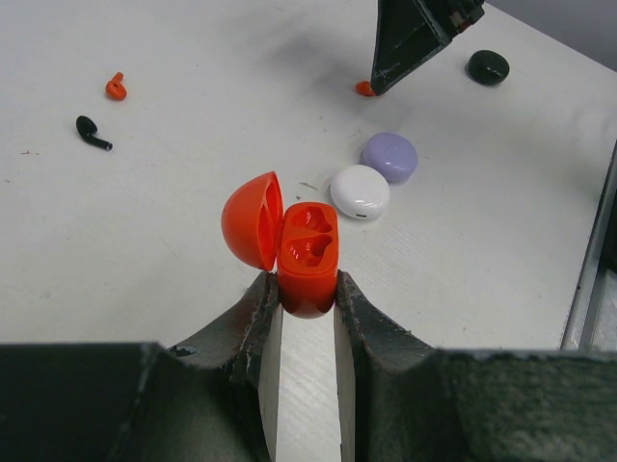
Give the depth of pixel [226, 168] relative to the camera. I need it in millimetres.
About 311 millimetres from the camera.
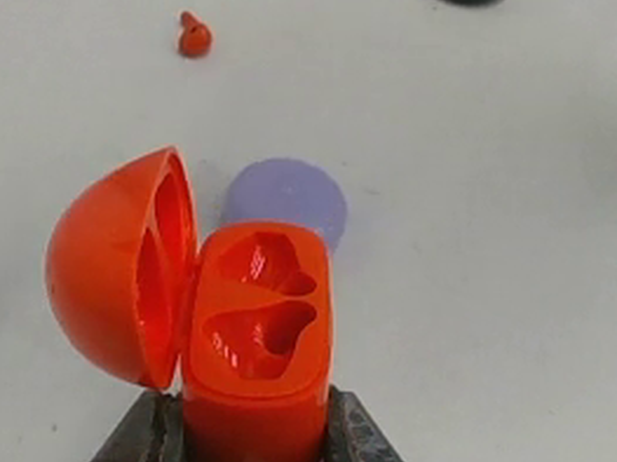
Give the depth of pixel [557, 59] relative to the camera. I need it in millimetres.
About 494 millimetres from the camera.
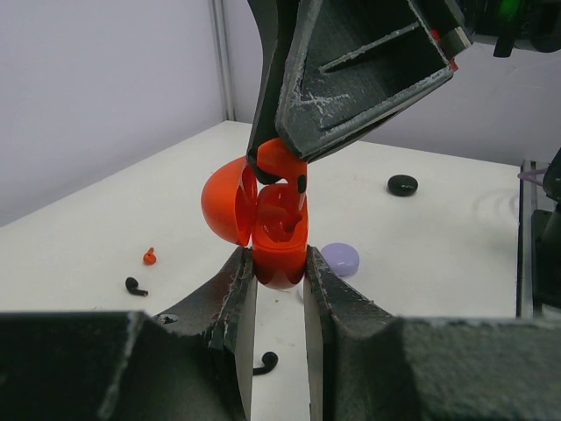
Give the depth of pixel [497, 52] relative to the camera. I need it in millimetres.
About 240 millimetres from the camera.
